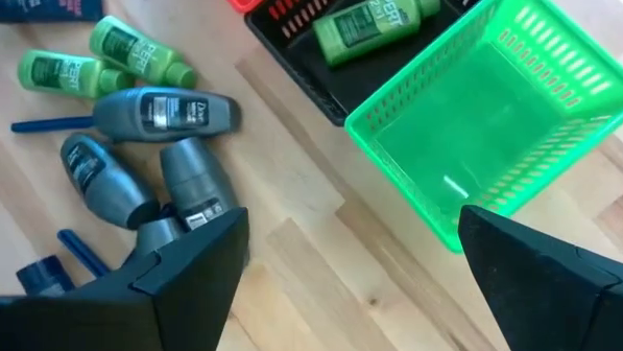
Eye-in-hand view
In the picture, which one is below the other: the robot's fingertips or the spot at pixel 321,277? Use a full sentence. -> The spot at pixel 321,277 appears below the robot's fingertips in the picture.
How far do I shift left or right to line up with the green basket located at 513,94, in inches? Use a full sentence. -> In the left-right direction, the green basket located at 513,94 is displaced from the claw by 5.2 inches to the right.
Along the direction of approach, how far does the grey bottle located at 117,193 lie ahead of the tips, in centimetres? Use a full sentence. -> In the pointing direction, the distance still to close between the jaws and the grey bottle located at 117,193 is 14.2 centimetres.
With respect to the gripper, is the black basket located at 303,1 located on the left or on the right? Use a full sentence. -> With the gripper as reference, the black basket located at 303,1 sits to the left.
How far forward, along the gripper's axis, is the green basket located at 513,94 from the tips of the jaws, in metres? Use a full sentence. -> The fingertips would draw even with the green basket located at 513,94 after a forward move of 0.171 metres.
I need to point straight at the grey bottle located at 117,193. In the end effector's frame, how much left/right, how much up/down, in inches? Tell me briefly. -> Shift 6.9 inches to the left and 2.2 inches down.
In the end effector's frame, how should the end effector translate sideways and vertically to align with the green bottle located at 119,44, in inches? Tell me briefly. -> Move 7.5 inches to the left and 2.1 inches up.
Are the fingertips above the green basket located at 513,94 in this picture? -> No.
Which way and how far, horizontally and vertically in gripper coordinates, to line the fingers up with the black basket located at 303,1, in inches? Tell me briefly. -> You'd move 1.3 inches to the left and 3.3 inches up.
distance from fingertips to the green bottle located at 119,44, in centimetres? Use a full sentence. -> The green bottle located at 119,44 sits 28.7 centimetres from the gripper's fingertips.
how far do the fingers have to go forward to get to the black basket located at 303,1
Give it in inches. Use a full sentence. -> The remaining forward travel before the fingers are even with the black basket located at 303,1 is 7.9 inches.
